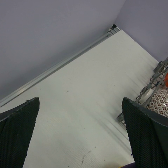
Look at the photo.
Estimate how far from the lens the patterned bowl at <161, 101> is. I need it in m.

Roughly 0.362 m.

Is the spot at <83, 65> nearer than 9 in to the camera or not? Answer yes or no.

No.

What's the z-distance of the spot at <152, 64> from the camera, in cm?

Roughly 64.7 cm.

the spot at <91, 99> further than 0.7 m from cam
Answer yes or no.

No.

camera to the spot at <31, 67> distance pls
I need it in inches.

Roughly 17.4 in.

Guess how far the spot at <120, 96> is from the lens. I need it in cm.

Roughly 50.6 cm.

